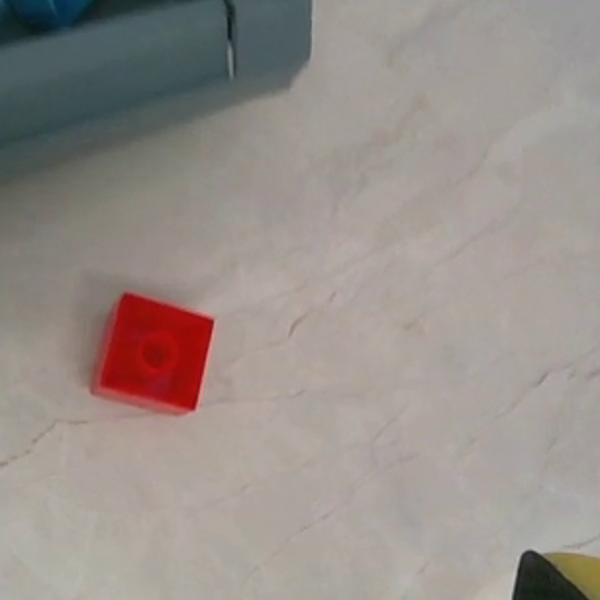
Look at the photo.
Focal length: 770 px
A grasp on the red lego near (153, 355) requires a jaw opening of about 0.03 m.
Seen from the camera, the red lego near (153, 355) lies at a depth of 0.24 m.
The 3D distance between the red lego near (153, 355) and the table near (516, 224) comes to 0.19 m.
